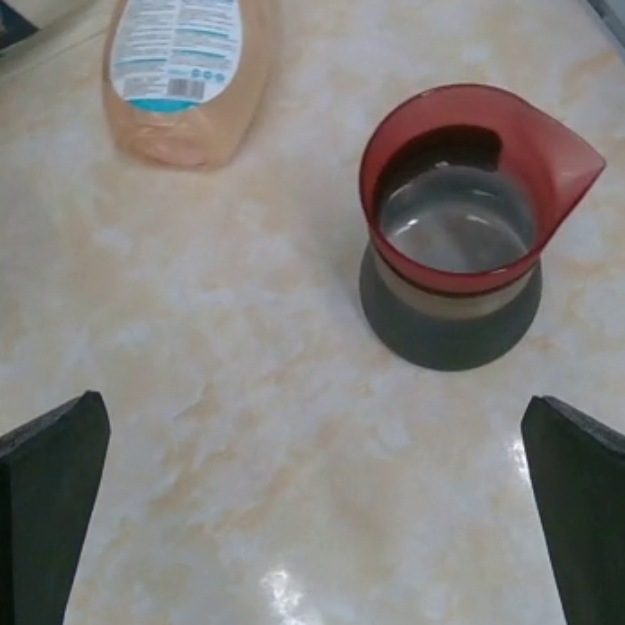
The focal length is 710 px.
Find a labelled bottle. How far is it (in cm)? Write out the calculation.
Pixel: (191, 29)
Opposite edges: (116, 10), (274, 31)
Span in the image = sqrt((274 - 116)^2 + (31 - 10)^2) = 159 px
Physical span: about 8.5 cm
Depth = focal length * physical span / span in the image = 710 * 8.5 / 159 = 38.0 cm
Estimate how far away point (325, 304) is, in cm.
36.9
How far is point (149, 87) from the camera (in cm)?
35.3
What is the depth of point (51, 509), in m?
0.118
